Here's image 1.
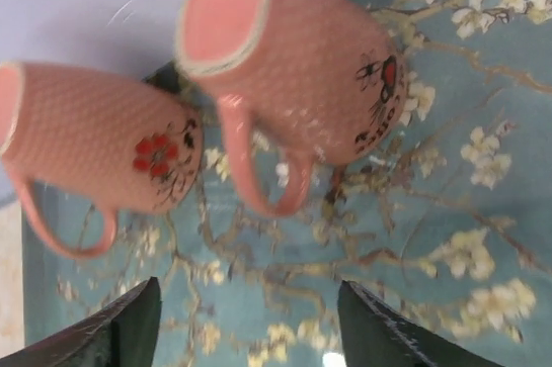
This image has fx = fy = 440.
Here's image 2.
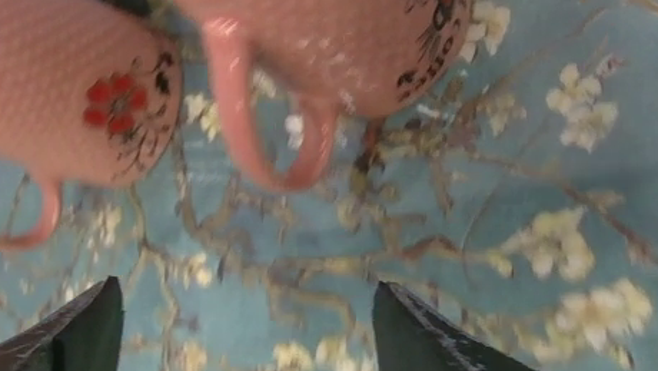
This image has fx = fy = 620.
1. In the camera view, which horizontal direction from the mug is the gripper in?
Right
